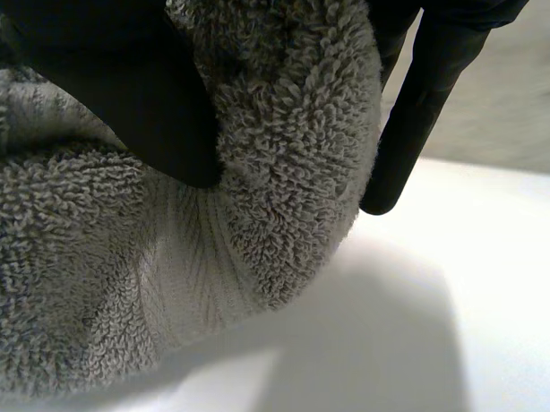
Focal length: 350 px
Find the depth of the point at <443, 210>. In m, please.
0.306
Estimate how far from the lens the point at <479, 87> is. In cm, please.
48.7
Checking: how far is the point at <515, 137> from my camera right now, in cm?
49.1
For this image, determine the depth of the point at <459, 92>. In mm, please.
497
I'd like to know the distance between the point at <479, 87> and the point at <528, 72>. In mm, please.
57
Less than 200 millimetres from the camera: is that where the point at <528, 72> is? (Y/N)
N
